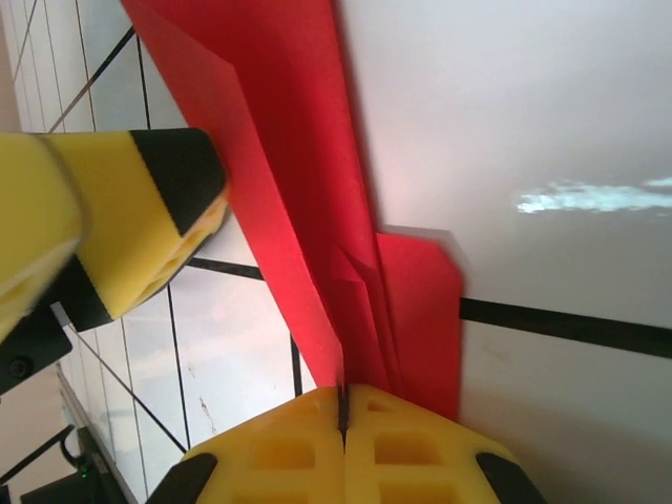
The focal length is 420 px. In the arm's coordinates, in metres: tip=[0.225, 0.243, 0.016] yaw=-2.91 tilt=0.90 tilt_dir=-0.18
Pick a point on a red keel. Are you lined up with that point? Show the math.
Red keel: at (315, 179)
Where the gripper would land if lowered vertically: (367, 399)
Error right in the picture: about -0.007 m
Error up in the picture: about 0.051 m
Picture right, in the arm's axes = (cos(yaw), sin(yaw)) = (cos(-2.91), sin(-2.91)) = (-0.973, -0.230)
Picture up, in the arm's axes = (-sin(yaw), cos(yaw)) = (0.230, -0.973)
Move = error right * picture right + error up * picture up = -0.007 * (-0.973, -0.230) + 0.051 * (0.230, -0.973) = (0.019, -0.048) m
Target = tip + move = (0.225, 0.243) + (0.019, -0.048) = (0.244, 0.195) m
Length of the move = sqrt(0.019^2 + (-0.048)^2) = 0.052 m
Lined up (within 0.02 m)? 0.052 >= 0.02, so no
